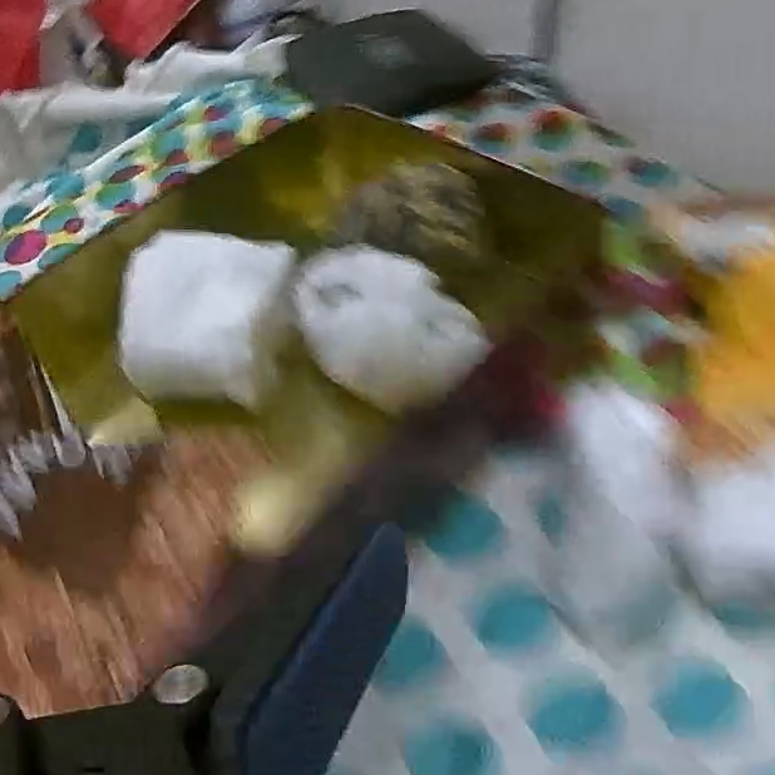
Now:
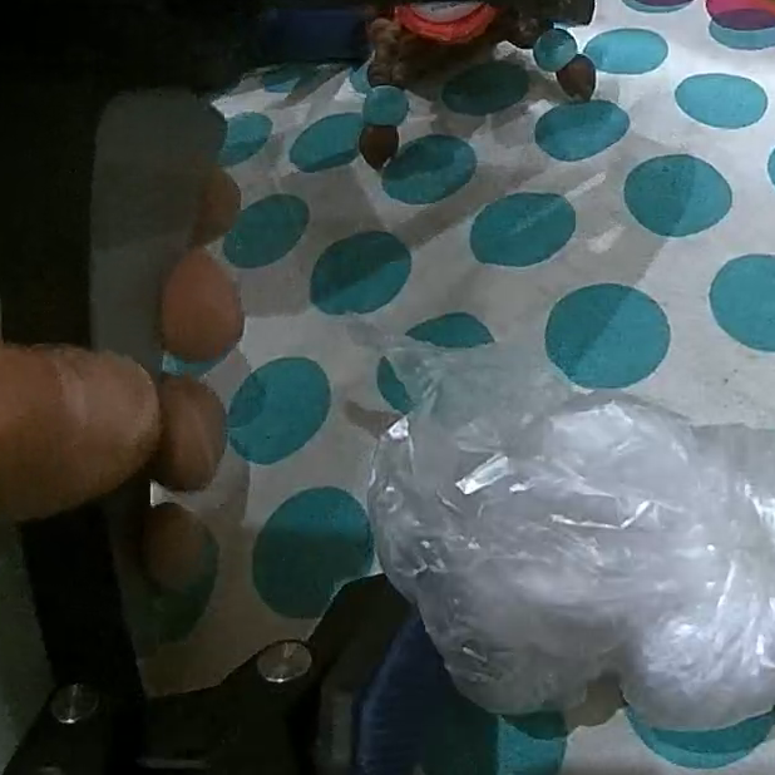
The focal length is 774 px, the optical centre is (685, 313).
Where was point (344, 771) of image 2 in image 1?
on the gripper
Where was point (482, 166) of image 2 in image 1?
out of view
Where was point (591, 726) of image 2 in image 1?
out of view
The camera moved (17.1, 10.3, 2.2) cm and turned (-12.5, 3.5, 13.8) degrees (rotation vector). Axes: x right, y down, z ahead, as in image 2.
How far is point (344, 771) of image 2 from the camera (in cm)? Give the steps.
Same point in image 1: it moves with the camera, so can't triangulate
Depth by eye ≈ 6.0 cm
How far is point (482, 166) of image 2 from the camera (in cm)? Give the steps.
Same point in image 1: out of view, so can't triangulate
Depth by eye ≈ 18.1 cm
